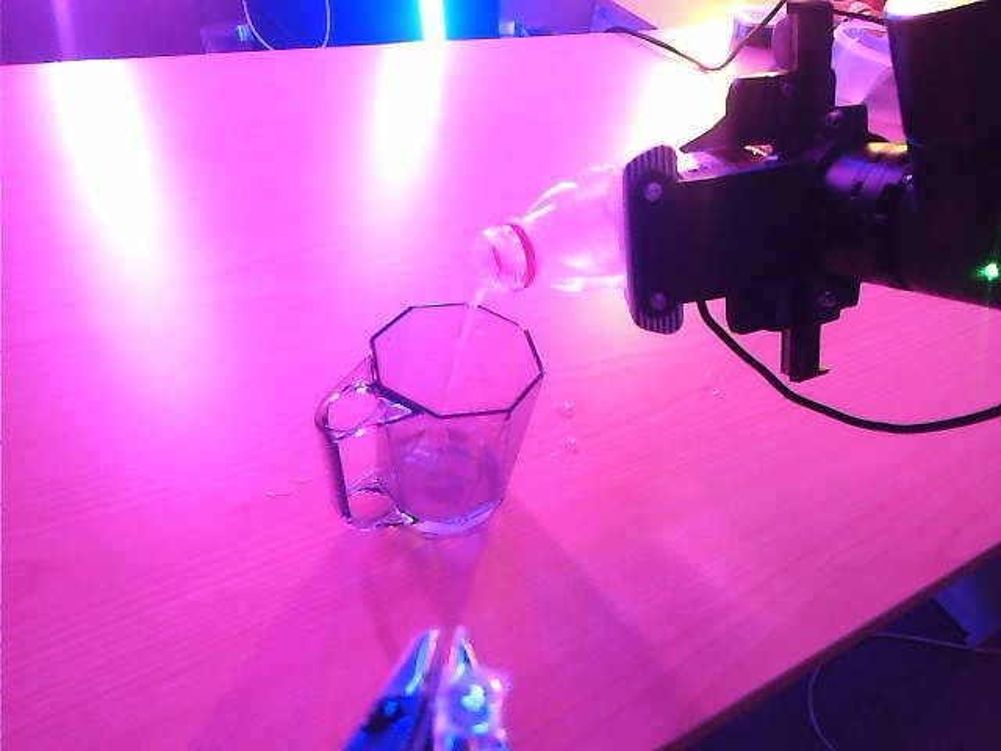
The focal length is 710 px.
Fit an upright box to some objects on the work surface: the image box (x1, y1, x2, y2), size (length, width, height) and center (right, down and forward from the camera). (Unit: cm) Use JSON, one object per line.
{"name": "clear glass mug", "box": [316, 304, 544, 535], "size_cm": [12.3, 10.1, 10.5], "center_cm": [-4.3, 1.3, 37.6]}

